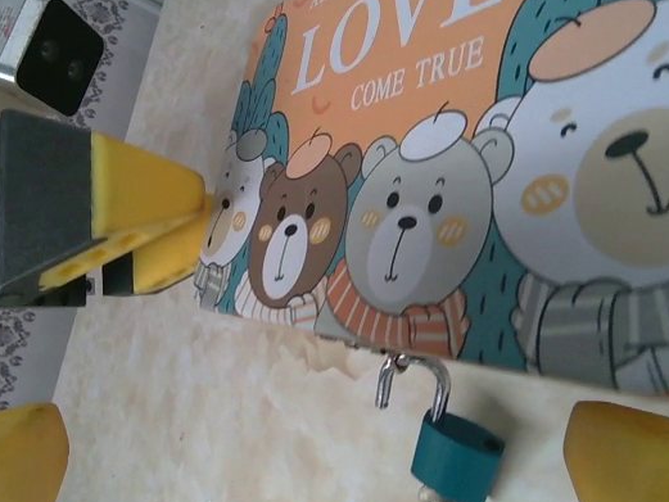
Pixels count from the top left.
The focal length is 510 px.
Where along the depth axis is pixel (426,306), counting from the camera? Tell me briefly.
Estimated at 10.8 cm.
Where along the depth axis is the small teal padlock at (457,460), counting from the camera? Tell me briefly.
Estimated at 15.2 cm.
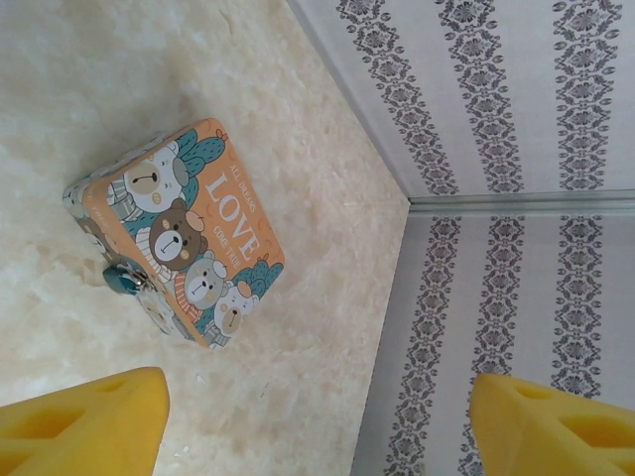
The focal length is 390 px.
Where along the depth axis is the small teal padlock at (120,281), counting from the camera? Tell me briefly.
Estimated at 32.6 cm.
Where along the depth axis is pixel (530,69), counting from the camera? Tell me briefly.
Estimated at 57.6 cm.
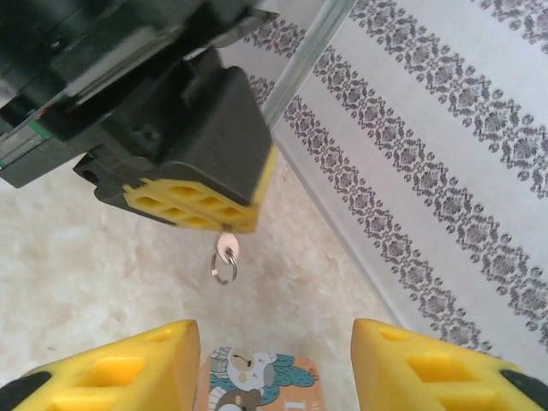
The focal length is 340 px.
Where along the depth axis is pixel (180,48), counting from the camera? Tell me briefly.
Estimated at 9.6 cm.
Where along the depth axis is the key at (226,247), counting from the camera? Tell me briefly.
Estimated at 14.8 cm.
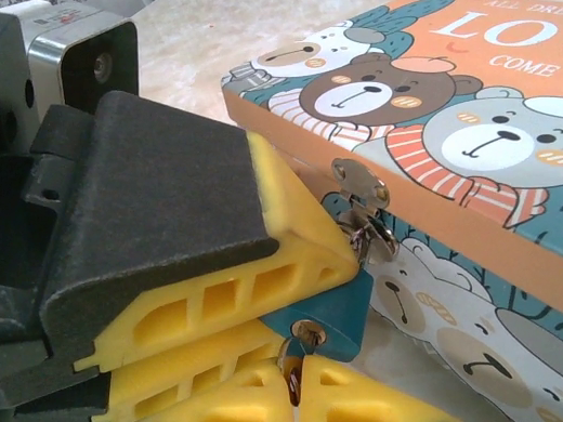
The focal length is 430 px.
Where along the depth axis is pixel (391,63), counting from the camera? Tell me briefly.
Estimated at 14.7 cm.
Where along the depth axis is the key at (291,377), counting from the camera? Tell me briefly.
Estimated at 8.1 cm.
